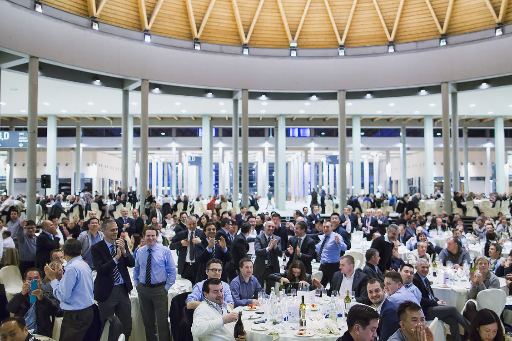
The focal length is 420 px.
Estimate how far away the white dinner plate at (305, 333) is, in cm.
396.9
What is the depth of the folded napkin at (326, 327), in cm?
410.9
